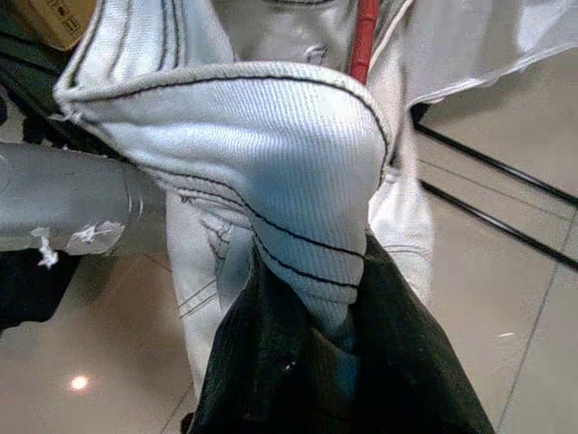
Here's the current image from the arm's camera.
- I'm wondering how far the spot at column 219, row 272 is from the spot at column 273, row 222. Give it in cm. Round it.
- ~6 centimetres
- How far is the collar @ column 297, row 208 from where the picture was taken in cm? Round it.
- ~6 centimetres
- Let me know the depth of the spot at column 486, row 177. Give it in cm. Round it.
- ~86 centimetres
- The spot at column 513, row 204: more than 200 centimetres from the lens or not? Yes or no?
- no
- Camera-to-spot at column 548, row 329 range in cm? Round it.
- ~72 centimetres
- How much distance separates the camera from the spot at column 349, row 315 in cm? Round it.
- ~6 centimetres
